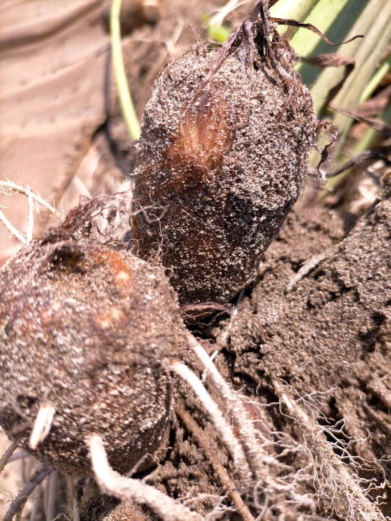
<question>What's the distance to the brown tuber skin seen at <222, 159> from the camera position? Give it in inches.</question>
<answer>Roughly 5.0 inches</answer>
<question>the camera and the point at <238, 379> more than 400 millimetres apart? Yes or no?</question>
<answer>No</answer>
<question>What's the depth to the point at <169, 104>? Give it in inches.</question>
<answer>Roughly 5.1 inches</answer>
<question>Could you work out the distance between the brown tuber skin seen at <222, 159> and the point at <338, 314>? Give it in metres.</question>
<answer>Roughly 0.041 metres</answer>
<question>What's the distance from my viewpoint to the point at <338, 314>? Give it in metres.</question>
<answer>Roughly 0.140 metres</answer>
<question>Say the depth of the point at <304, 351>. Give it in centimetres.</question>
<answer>Roughly 14.1 centimetres</answer>
